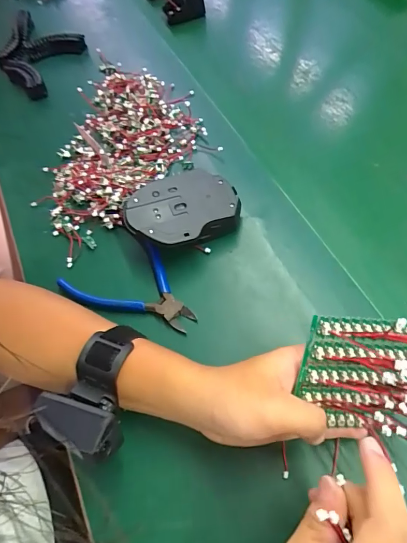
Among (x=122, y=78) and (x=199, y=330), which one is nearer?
(x=199, y=330)

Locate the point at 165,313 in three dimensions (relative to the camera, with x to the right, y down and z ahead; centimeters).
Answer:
(-3.6, 4.1, 36.5)

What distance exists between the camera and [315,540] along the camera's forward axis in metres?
0.20

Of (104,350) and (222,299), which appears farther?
(222,299)

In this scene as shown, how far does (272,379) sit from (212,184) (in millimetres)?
220

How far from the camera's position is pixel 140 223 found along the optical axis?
36.9 cm

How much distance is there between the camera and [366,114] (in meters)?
0.90

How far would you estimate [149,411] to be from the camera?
0.29 meters

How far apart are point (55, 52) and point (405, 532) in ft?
2.40

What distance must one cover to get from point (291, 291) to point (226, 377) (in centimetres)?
13.3

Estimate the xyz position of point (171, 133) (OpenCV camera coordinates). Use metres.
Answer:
(-0.040, -0.169, 0.480)

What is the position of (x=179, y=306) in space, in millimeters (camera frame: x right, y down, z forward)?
(-23, 34, 366)

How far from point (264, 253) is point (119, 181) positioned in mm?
181

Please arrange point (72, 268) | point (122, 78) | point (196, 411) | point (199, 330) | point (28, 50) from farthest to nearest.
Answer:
point (28, 50), point (122, 78), point (72, 268), point (199, 330), point (196, 411)

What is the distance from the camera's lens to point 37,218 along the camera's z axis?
458 mm

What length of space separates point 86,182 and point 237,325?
237mm

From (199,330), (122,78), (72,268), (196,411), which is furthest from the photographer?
(122,78)

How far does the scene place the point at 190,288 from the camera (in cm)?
38.4

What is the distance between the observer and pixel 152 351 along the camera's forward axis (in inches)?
11.41

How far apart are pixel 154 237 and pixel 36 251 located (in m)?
0.16

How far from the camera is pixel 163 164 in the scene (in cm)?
45.9

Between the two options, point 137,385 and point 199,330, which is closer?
point 137,385

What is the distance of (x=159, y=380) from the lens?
0.27m
